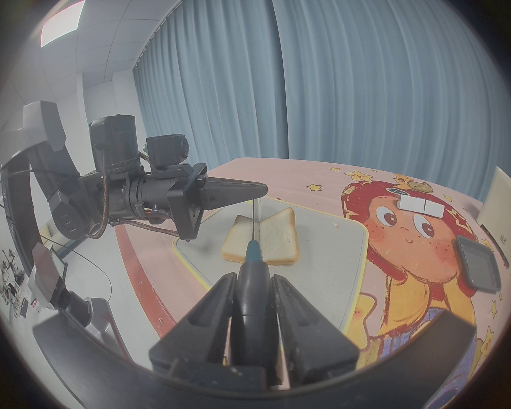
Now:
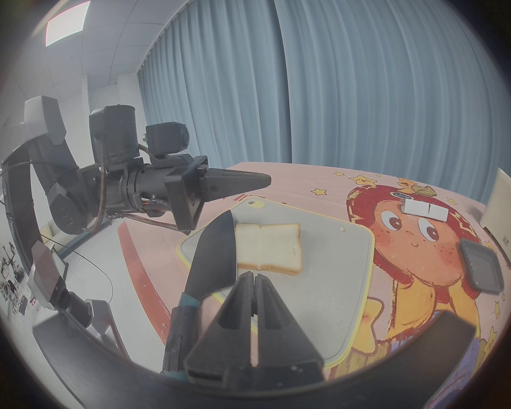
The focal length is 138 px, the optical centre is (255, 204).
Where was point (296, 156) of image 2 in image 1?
[292, 151]
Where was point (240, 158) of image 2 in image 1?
[236, 153]
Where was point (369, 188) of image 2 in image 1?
[365, 183]
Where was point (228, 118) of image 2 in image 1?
[224, 114]
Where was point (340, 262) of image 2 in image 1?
[333, 257]
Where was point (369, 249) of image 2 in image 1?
[363, 244]
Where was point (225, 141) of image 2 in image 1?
[221, 136]
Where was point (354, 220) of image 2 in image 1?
[349, 216]
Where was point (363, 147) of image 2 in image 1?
[360, 143]
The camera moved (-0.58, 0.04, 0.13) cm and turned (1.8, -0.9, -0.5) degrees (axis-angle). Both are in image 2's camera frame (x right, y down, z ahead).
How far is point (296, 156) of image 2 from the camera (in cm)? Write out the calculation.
Same point in image 1: (292, 151)
Lens distortion: small
Corrected for the turn = (292, 151) rotated by (-1.8, 0.9, 0.5) degrees = (294, 156)
Shift in x = 294 - 296 = -2 px, too small to triangulate
Estimated depth ~ 97.0 cm
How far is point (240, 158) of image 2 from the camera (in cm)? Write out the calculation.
Same point in image 1: (236, 153)
Lens distortion: small
Corrected for the turn = (236, 153) rotated by (-1.8, 0.9, 0.5) degrees = (239, 158)
Shift in x = 239 - 240 = -1 px, too small to triangulate
Estimated depth ~ 139.7 cm
